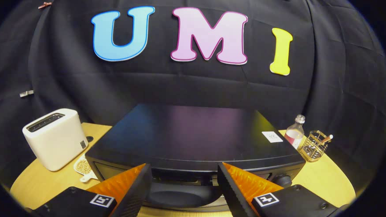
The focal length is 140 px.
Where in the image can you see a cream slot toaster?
[55,137]

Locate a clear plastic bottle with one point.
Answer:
(294, 131)

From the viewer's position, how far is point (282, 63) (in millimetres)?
649

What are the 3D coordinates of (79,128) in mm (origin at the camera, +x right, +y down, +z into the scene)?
(-349, 72, 341)

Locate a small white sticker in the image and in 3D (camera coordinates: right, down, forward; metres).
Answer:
(272, 136), at (0.137, 0.055, 0.216)

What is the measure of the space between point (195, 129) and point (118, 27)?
62.1 cm

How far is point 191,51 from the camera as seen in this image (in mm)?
581

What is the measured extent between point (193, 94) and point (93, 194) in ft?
2.003

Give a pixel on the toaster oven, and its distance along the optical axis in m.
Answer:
(188,141), 0.198 m

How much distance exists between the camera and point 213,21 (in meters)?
0.538

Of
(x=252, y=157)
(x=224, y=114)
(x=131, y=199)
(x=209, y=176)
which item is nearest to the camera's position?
(x=131, y=199)

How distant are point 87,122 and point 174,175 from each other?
27.97 inches

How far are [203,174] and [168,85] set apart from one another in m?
0.531

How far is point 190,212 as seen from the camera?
8.39 inches

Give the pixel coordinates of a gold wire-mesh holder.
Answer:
(315, 146)

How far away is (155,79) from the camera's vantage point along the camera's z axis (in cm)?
60.4

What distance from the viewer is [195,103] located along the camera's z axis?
0.667 m

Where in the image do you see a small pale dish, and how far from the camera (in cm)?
[84, 167], 27.4 cm

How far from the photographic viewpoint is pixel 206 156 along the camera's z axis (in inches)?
6.64

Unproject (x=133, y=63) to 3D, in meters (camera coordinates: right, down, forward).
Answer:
(-0.260, -0.228, 0.562)

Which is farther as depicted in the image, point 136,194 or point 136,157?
point 136,157

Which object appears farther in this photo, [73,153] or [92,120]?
[92,120]

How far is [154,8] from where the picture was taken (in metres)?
0.478
